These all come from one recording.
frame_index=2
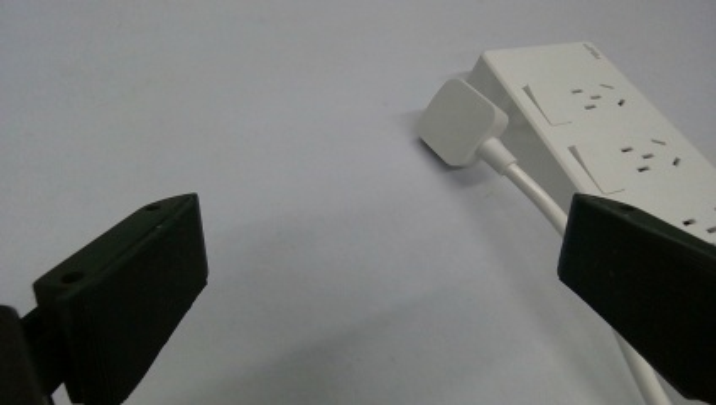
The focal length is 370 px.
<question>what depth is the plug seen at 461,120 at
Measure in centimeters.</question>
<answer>About 18.0 cm from the camera.</answer>
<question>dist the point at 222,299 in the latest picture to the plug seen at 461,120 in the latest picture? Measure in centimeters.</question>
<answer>About 13.6 cm apart.</answer>
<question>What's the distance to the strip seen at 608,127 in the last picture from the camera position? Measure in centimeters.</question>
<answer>19.5 cm, roughly.</answer>
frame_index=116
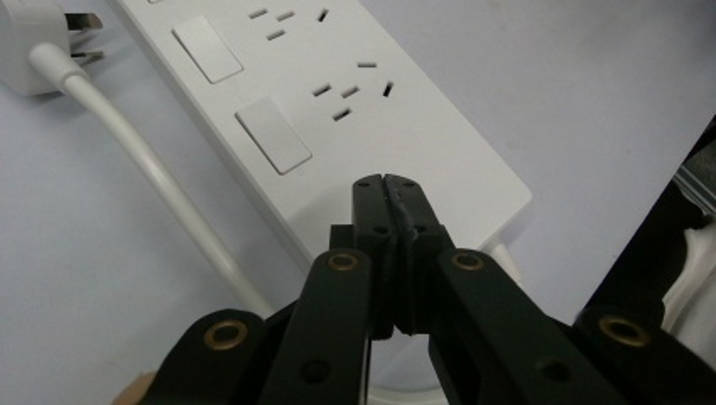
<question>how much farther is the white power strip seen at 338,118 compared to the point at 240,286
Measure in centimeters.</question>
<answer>That's about 2.2 cm.</answer>
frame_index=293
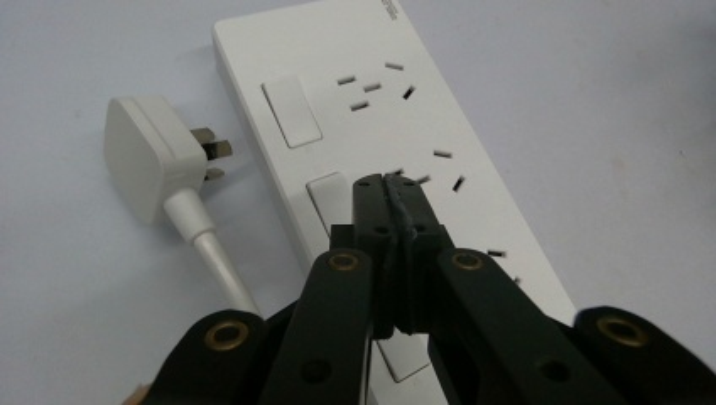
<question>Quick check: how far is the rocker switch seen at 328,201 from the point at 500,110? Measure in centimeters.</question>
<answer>It comes to 11.7 cm.</answer>
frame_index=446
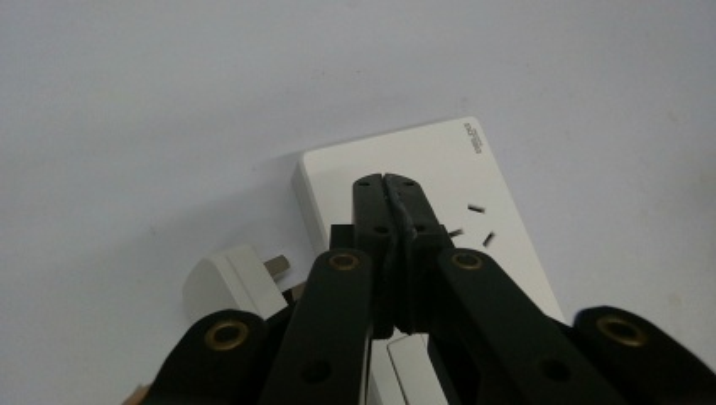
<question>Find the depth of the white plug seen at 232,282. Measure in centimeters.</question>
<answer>Looks like 11.0 cm.</answer>
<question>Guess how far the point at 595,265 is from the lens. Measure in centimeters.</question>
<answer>19.0 cm or so.</answer>
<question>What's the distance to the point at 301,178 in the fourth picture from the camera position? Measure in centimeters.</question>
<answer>About 14.4 cm from the camera.</answer>
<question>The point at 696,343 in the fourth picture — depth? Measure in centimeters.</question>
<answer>It's about 19.4 cm away.</answer>
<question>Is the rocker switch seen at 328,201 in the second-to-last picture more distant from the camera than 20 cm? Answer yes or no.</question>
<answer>No.</answer>
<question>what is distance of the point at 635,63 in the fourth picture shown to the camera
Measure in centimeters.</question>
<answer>It's 24.6 cm away.</answer>
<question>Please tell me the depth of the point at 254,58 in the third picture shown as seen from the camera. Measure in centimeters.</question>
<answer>It's about 14.3 cm away.</answer>
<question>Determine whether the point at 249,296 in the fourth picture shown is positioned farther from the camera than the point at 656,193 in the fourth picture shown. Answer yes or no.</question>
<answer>No.</answer>
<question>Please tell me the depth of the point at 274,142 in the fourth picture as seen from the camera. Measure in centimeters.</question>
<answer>Roughly 16.4 cm from the viewpoint.</answer>
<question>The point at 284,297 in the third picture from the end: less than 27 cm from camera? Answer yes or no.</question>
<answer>Yes.</answer>
